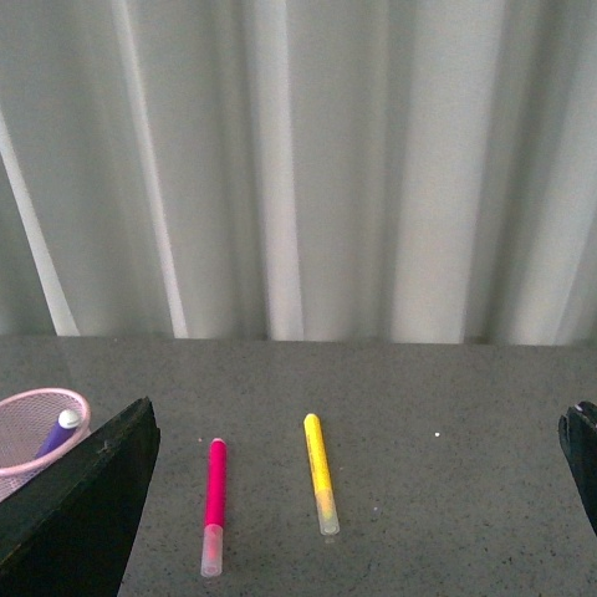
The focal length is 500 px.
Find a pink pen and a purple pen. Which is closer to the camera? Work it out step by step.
Pink pen: at (215, 491), depth ≈ 42.5 cm
Purple pen: at (69, 419), depth ≈ 37.0 cm
Depths: 37.0 < 42.5
Closer to the camera: purple pen
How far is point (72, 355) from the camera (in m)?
0.63
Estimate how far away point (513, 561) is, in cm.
37.6
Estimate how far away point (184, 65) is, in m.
0.50
